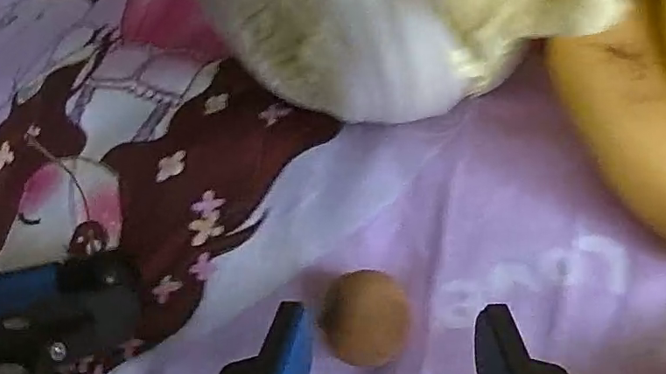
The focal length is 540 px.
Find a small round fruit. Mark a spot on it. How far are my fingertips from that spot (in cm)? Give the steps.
Where the fingertips would meet: at (391, 321), depth ≈ 12.9 cm
Small round fruit: at (365, 318), depth ≈ 13.9 cm
Ahead = object depth − fingertip depth = 13.9 − 12.9 = 1.0 cm
Right of the fingertips ≈ -0.7 cm
Down from the fingertips ≈ 0.2 cm
Total distance = √(ahead² + right² + down²) = √(1.0² + (-0.7)² + 0.2²) = 1.2 cm
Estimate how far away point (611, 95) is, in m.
0.13
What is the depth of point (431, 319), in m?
0.15
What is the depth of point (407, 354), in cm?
15.0
